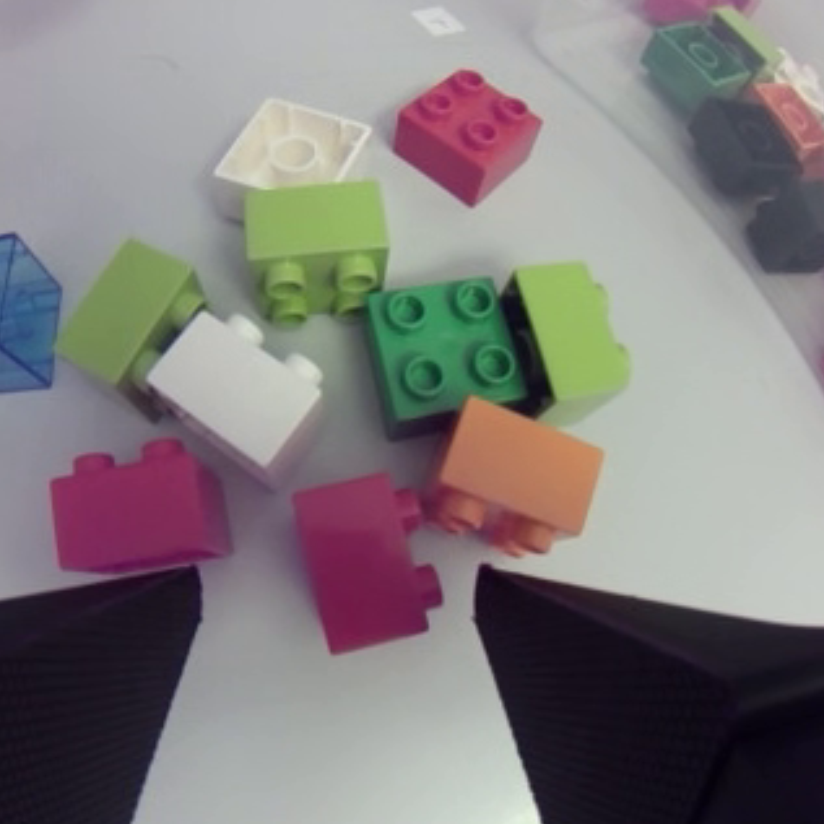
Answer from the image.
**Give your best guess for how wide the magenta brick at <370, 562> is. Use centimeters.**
I'd put it at 2.0 centimeters.

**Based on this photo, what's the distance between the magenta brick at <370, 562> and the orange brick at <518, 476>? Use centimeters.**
Straight line: 3.3 centimeters.

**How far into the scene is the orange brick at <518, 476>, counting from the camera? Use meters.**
Close to 0.112 meters.

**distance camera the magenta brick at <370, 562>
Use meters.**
About 0.108 meters.

